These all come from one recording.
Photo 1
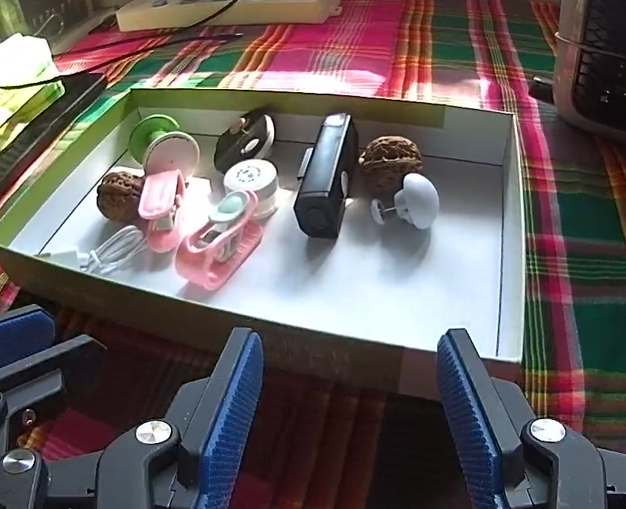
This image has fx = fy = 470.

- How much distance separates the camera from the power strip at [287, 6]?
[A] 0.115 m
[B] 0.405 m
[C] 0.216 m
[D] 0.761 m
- [B]
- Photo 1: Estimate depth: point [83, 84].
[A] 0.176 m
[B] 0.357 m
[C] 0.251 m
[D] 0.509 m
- [B]
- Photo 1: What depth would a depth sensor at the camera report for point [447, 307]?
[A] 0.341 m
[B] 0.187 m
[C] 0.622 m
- [B]
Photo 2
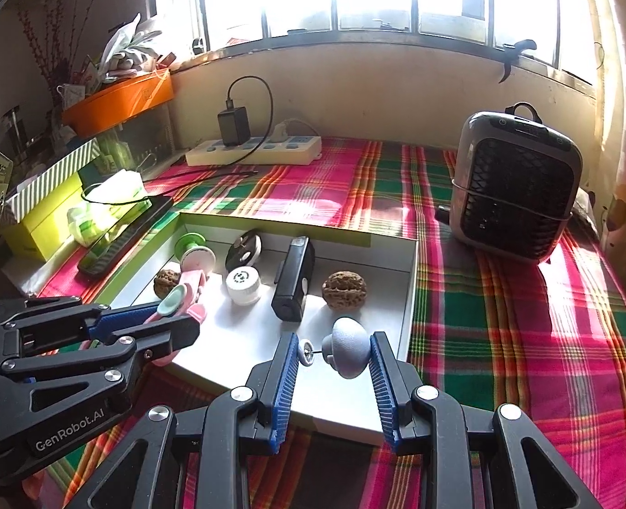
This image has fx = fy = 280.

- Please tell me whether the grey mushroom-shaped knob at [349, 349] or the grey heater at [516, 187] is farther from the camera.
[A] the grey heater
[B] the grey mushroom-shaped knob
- [A]
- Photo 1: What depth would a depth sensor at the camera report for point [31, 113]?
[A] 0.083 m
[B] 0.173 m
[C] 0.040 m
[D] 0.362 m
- [D]
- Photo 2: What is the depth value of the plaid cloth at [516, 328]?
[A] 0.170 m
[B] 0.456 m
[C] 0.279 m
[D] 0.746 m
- [A]
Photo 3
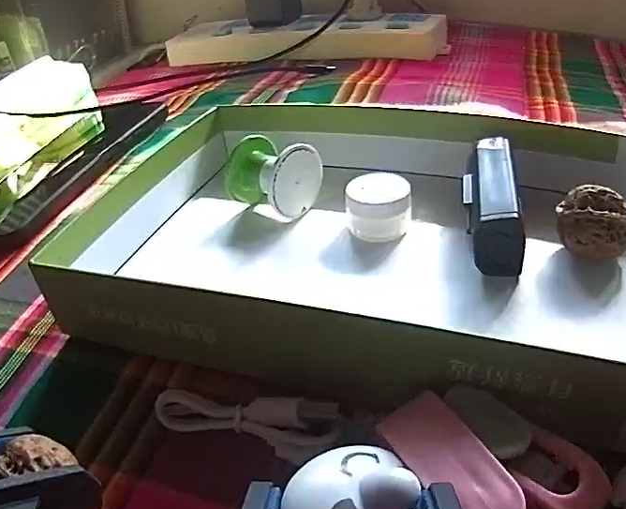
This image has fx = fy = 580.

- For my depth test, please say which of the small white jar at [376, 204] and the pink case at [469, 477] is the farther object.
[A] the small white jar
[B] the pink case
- [A]
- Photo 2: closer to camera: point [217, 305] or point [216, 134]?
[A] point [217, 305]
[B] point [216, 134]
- [A]
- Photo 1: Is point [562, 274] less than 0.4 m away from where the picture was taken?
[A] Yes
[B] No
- [A]
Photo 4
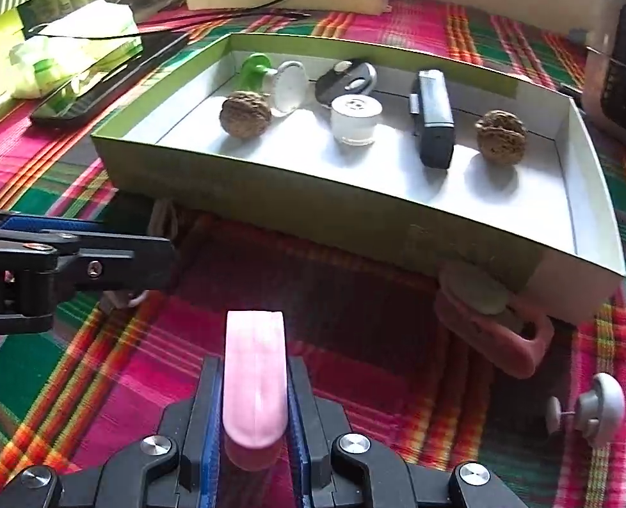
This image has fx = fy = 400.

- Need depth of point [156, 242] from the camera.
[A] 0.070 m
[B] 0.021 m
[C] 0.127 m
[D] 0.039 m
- [C]
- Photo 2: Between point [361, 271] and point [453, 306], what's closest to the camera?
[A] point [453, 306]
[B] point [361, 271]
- [A]
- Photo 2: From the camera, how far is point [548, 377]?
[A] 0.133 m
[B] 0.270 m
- [A]
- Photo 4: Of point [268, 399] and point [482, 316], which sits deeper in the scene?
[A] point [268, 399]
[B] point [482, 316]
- [B]
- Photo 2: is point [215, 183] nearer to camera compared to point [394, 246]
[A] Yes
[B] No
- [B]
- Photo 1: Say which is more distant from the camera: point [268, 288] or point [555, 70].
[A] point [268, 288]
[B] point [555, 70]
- [B]
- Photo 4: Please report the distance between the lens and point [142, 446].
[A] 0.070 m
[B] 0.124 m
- [A]
